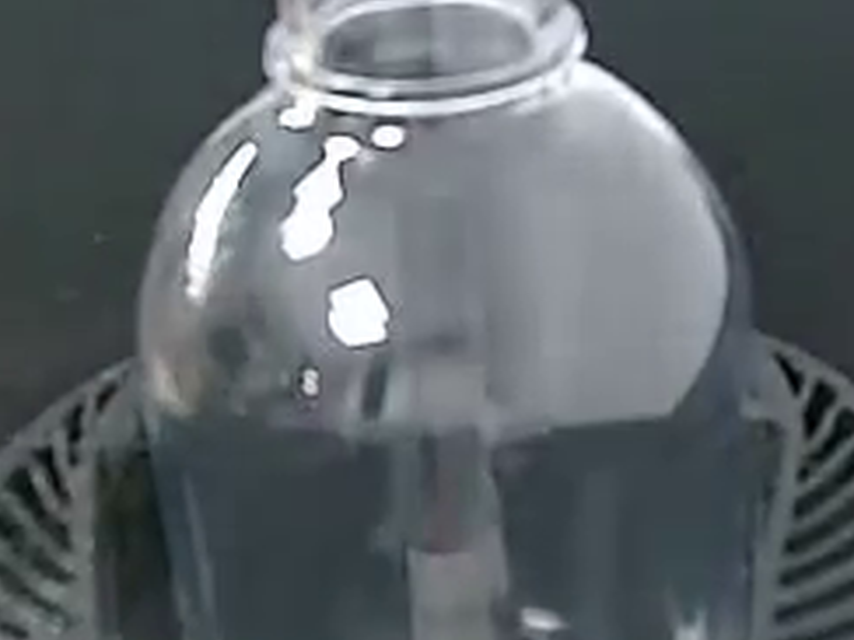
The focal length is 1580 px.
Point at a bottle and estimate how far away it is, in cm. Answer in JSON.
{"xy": [467, 456], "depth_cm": 10.2}
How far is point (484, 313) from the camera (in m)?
0.102
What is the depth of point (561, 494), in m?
0.104
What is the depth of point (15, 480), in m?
0.109
